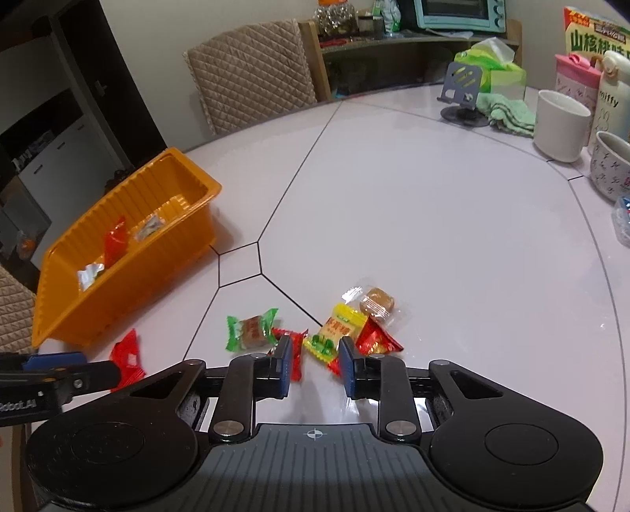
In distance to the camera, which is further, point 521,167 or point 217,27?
point 217,27

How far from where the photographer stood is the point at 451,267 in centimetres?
23.3

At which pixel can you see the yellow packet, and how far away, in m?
[337,325], 0.208 m

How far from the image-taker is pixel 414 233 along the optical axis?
265mm

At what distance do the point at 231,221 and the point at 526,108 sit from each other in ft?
1.690

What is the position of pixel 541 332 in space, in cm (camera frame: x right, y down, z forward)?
(17.8, 4.7, 17.6)

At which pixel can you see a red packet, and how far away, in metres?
[376, 341], 0.189 metres

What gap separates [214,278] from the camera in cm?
28.5

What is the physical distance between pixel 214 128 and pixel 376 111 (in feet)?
2.621

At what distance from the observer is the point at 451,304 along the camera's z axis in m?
0.213

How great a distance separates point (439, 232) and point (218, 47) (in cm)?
105.6

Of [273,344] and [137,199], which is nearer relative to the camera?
[273,344]

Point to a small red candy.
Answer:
(295, 339)

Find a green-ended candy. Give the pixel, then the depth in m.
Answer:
(250, 329), 0.219 m

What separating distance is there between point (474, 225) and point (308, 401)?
0.219 m

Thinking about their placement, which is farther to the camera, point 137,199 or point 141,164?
point 141,164

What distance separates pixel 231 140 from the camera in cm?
50.2

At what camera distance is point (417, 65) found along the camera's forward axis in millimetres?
1109

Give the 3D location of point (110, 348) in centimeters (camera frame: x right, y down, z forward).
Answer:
(-22.3, 8.4, 26.0)

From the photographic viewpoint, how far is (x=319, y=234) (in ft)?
0.954

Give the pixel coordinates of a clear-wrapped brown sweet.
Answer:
(376, 301)

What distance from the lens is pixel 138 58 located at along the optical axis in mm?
864
